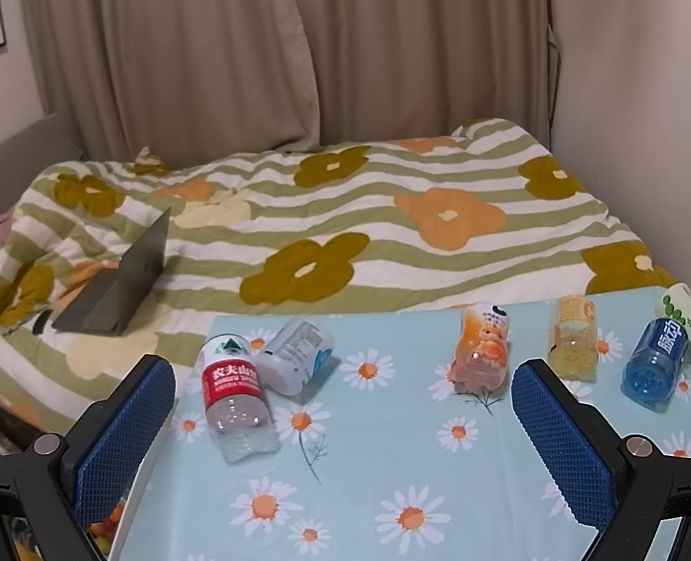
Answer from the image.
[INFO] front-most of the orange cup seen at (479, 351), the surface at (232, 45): The orange cup seen at (479, 351).
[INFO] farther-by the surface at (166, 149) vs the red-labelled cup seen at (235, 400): 49.0 inches.
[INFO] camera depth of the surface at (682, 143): 26.9 inches.
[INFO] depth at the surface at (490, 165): 46.9 inches.
